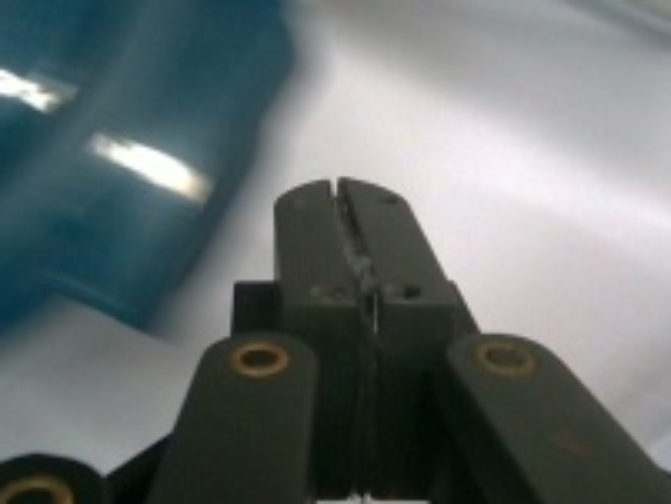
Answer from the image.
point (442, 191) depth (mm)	169
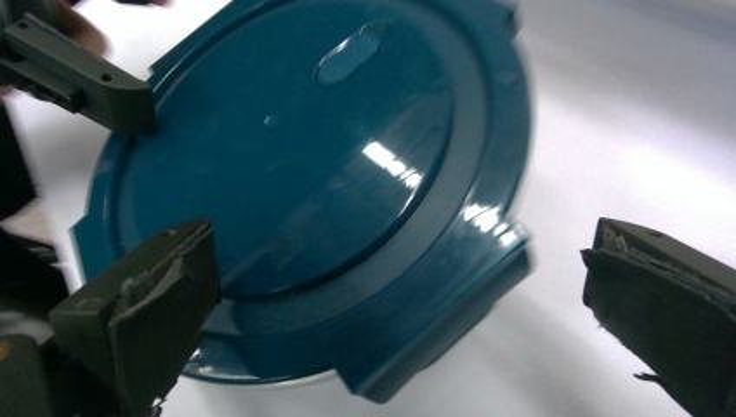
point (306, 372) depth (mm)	88
